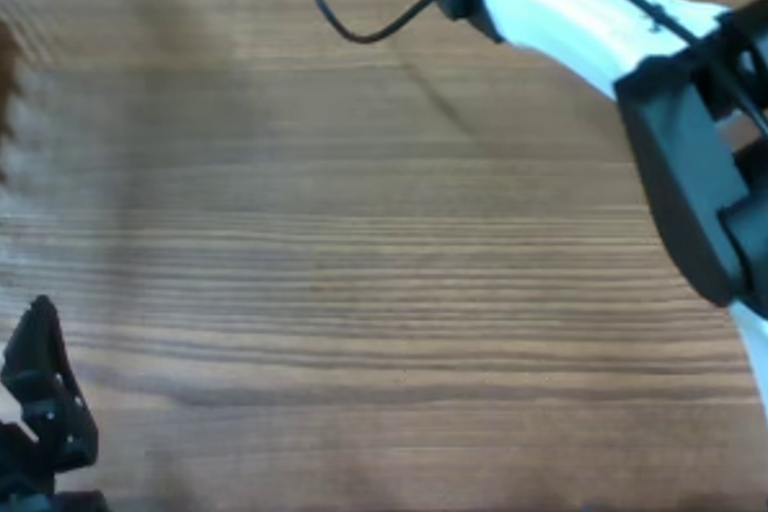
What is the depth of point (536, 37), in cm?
69.5
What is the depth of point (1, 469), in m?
0.548
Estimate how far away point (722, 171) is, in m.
0.549
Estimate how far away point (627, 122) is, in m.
0.561
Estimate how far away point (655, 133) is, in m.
0.542
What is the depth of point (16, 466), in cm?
54.8
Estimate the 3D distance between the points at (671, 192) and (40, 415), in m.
0.315
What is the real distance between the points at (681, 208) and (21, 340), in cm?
32.5
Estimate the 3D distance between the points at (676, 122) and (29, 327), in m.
0.332
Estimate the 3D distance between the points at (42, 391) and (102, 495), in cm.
20.0
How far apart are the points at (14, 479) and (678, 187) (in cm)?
33.9
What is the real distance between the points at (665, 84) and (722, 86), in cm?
5.6
